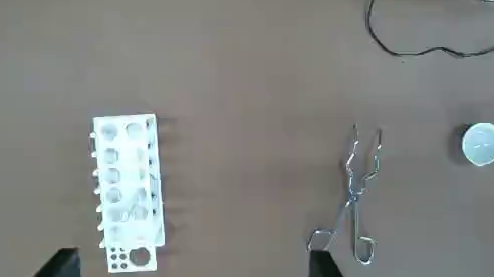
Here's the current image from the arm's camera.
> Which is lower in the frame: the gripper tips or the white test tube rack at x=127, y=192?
The gripper tips.
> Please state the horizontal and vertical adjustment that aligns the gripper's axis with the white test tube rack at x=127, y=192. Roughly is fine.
Left by 13cm / down by 9cm.
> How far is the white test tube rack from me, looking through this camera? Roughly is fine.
55cm.
